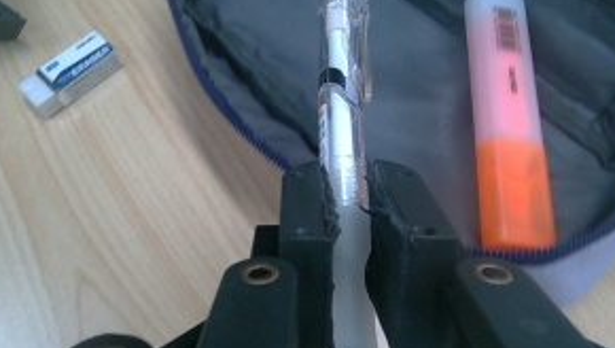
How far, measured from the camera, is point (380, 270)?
85 mm

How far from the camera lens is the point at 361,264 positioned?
9.0 centimetres

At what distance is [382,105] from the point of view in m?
0.20

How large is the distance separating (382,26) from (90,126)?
0.14 metres

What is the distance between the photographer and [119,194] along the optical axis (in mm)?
191

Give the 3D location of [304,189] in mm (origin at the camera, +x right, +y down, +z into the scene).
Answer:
(-1, 3, 89)

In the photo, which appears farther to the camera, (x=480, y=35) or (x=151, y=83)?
(x=151, y=83)

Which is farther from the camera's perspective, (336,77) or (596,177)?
(596,177)

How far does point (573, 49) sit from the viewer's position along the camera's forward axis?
197 mm

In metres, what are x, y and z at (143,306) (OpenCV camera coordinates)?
(-0.061, 0.050, 0.172)

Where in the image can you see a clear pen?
(342, 122)

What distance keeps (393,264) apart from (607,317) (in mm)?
137

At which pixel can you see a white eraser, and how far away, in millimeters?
[73, 75], 204 millimeters

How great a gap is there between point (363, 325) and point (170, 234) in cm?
11.7

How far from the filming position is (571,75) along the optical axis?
19.9cm

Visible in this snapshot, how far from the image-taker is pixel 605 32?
0.19 meters

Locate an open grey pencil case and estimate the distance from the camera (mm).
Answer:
(452, 15), 218 mm

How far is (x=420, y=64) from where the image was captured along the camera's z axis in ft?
0.68

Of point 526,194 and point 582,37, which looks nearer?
point 526,194

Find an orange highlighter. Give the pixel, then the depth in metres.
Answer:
[507,122], 0.174 metres
